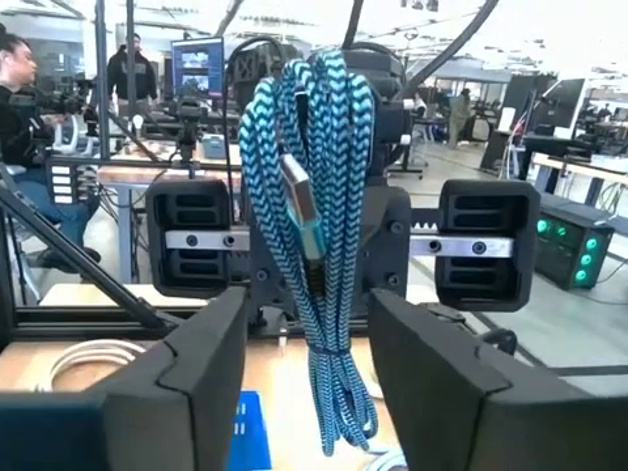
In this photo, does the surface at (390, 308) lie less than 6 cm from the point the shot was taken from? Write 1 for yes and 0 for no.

0

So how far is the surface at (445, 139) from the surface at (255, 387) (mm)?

Just about 4959 mm.

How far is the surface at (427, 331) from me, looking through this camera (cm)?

About 8.4 cm from the camera.

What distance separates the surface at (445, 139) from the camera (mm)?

It's about 5081 mm away.

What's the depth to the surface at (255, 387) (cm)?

It's about 56.5 cm away.

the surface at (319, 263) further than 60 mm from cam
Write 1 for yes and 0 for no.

1

